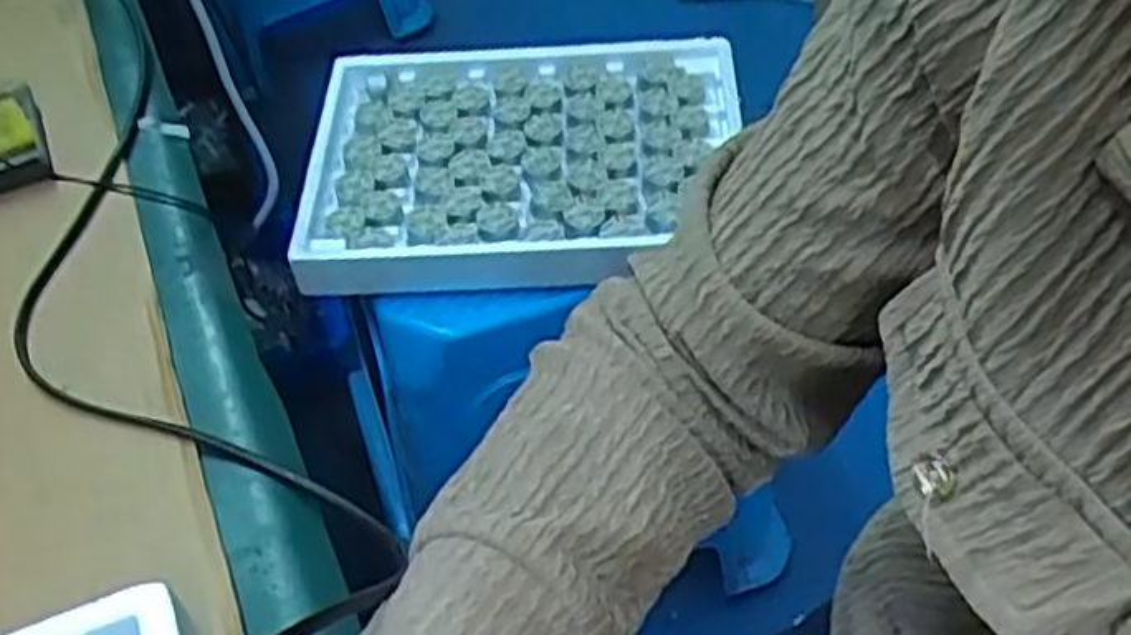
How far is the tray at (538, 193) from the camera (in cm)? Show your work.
Endpoints: (311, 150), (740, 128)
Real size ≈ 35.0 cm
Size in the image = √((740 - 311)² + (150 - 128)²) = 430 px
Focal length ≈ 1080 px
Distance from the camera = focal length · real size / size in the image = 1080 · 35.0 / 430 = 87.9 cm
